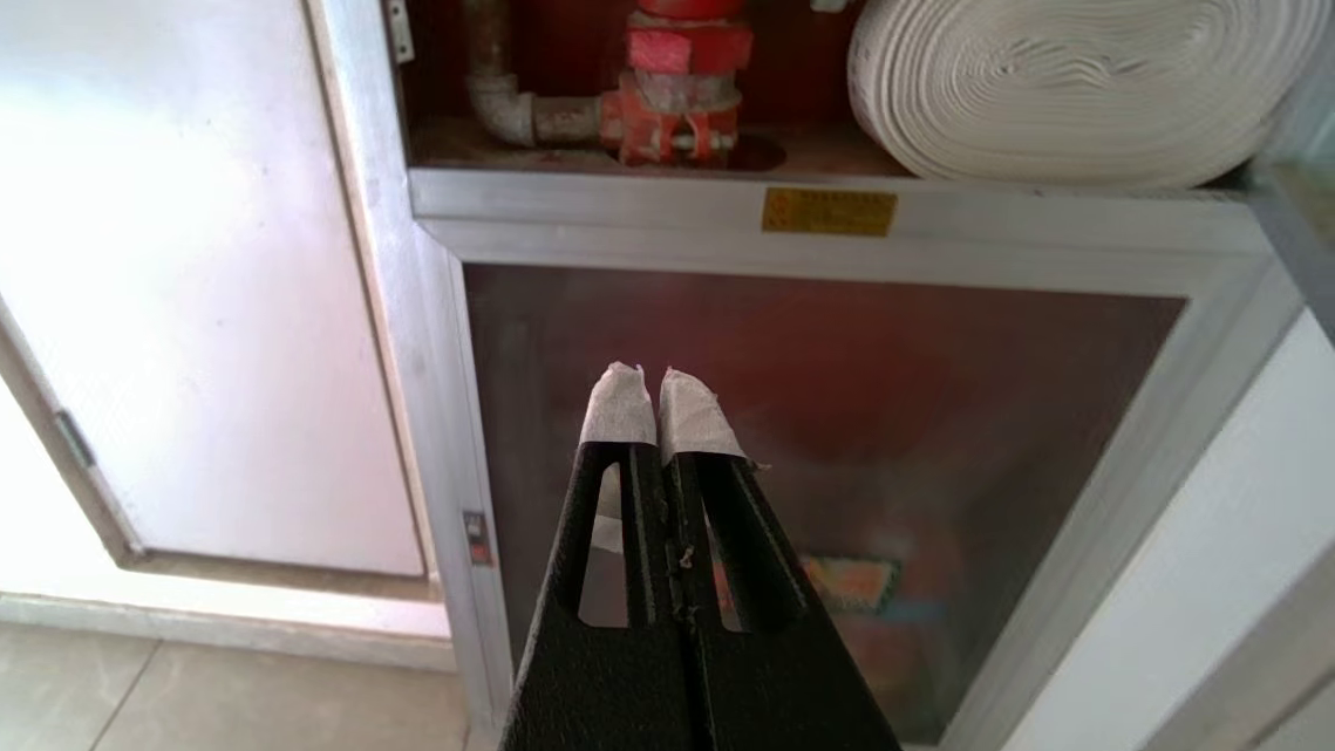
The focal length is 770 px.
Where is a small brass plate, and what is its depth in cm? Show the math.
Position in the image: (830, 211)
Edges: (762, 208), (895, 215)
Apparent span = sqrt((895 - 762)**2 + (215 - 208)**2) = 133 px
Real span ~ 9.5 cm
Distance from the camera = focal length * real span / apparent span = 770 * 9.5 / 133 = 55.0 cm
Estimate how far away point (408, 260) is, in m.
0.63
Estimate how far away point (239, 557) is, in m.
1.28
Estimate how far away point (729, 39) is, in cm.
54.3
